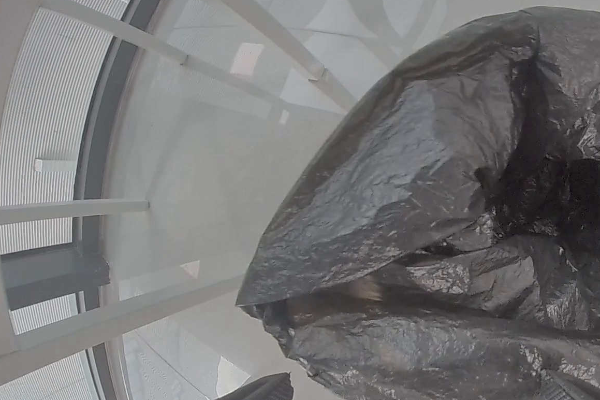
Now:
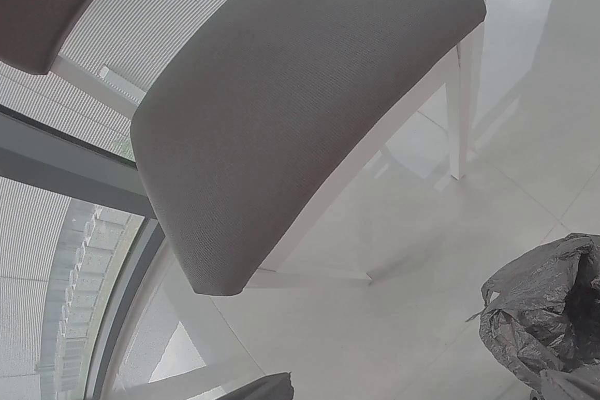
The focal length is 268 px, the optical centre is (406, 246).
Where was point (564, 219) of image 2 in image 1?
hidden
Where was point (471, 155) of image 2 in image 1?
[328, 40]
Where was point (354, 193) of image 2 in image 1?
[209, 166]
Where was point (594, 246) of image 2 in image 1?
[542, 33]
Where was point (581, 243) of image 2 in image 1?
[496, 33]
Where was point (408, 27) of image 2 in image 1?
out of view
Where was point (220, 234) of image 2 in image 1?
out of view
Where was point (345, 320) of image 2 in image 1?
[259, 329]
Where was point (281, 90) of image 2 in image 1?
out of view
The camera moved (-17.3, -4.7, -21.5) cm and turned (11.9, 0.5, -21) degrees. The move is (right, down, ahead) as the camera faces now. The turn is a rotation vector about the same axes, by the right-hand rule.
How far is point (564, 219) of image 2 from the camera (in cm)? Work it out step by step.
Match in image 1: hidden, so can't triangulate
Depth by eye ≈ 56.2 cm
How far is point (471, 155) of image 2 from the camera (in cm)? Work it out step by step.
Match in image 1: (328, 40)
Lens distortion: too large to triangulate
Depth by eye ≈ 61.9 cm
